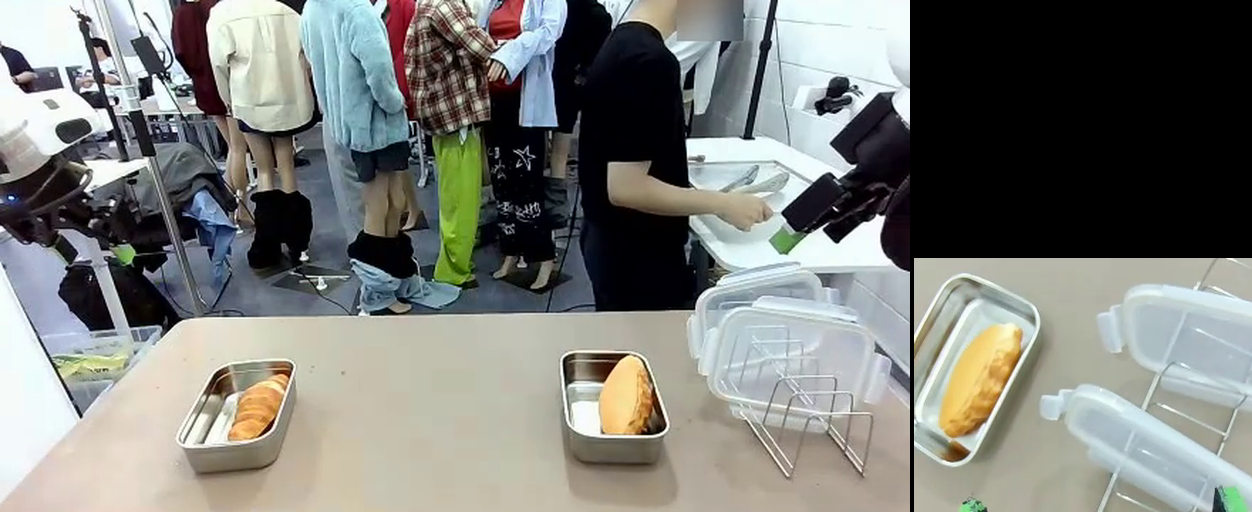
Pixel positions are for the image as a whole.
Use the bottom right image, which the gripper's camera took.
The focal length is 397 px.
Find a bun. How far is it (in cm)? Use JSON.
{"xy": [981, 378], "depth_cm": 40.0}
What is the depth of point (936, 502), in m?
0.437
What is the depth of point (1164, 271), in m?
0.446
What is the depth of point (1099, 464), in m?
0.418
